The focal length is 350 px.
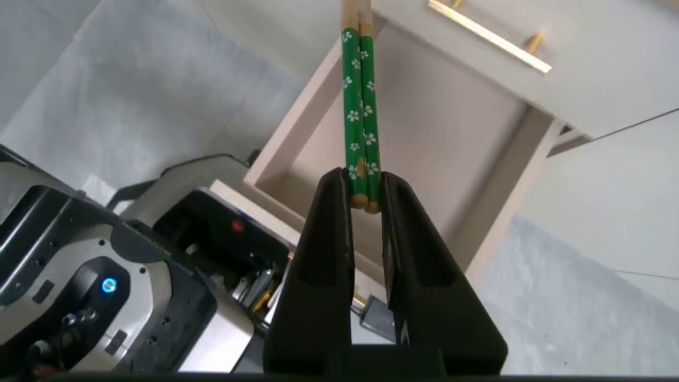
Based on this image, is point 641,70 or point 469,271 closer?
point 641,70

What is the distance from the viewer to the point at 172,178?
0.83 m

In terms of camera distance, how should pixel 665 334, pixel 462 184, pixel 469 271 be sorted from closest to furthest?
pixel 469 271
pixel 462 184
pixel 665 334

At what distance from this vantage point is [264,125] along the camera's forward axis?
3.520 feet

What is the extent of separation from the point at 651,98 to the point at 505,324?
855 millimetres

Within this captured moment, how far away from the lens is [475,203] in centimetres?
64.0

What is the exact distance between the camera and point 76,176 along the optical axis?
1.10 metres

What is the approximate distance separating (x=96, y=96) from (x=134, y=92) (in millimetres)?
128

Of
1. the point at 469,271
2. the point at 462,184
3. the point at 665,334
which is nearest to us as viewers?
the point at 469,271

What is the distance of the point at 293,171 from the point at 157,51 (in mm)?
794

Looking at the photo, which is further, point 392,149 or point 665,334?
point 665,334

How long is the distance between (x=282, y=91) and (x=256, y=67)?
12.1 centimetres

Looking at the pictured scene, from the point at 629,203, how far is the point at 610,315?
704mm

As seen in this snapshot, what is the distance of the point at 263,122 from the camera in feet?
3.52

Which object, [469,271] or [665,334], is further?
[665,334]

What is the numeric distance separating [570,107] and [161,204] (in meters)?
0.82

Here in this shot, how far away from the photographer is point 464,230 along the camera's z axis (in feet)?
2.01

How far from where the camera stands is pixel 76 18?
3.533 ft

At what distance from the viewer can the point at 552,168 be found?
0.57 m

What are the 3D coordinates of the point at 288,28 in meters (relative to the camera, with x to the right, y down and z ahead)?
(-0.091, -0.310, 0.662)

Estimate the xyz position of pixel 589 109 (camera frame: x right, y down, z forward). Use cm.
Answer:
(30.1, -9.4, 40.3)

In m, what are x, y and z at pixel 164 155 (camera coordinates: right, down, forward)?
(-0.531, -0.105, 1.074)

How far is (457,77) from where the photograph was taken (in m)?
0.65
